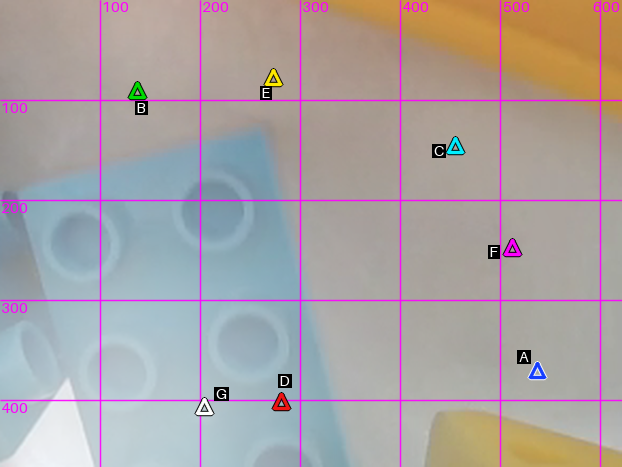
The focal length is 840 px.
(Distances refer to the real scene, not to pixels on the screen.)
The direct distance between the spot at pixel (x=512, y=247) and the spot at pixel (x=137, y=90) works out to 2 inches.
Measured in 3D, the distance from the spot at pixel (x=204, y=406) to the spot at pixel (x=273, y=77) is 2 inches.
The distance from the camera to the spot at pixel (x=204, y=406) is 4 inches.
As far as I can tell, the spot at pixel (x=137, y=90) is 5 inches from the camera.
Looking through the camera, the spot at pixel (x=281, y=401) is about 4 inches away.
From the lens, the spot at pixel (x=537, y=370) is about 5 inches away.
